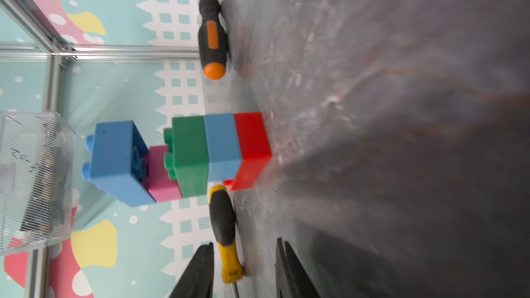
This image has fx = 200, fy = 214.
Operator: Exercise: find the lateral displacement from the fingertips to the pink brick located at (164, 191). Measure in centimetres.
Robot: From here, 5.2 cm to the left.
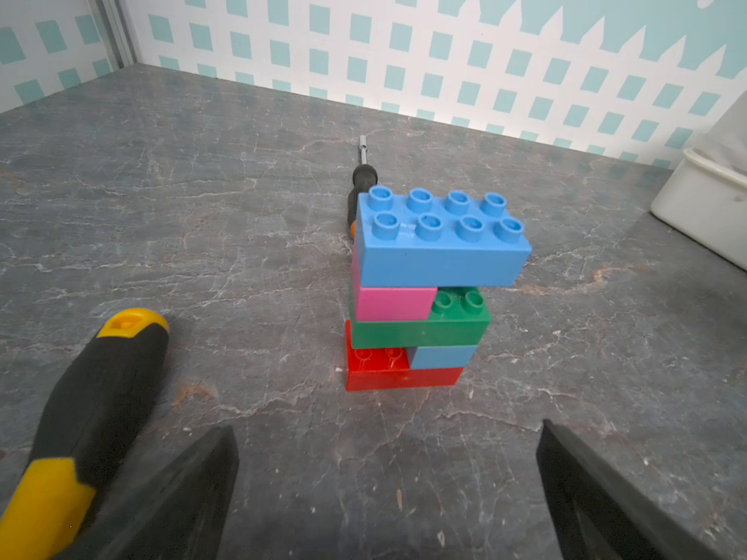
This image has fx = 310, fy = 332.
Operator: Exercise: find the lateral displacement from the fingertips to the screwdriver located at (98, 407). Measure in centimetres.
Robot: From here, 10.8 cm to the left.
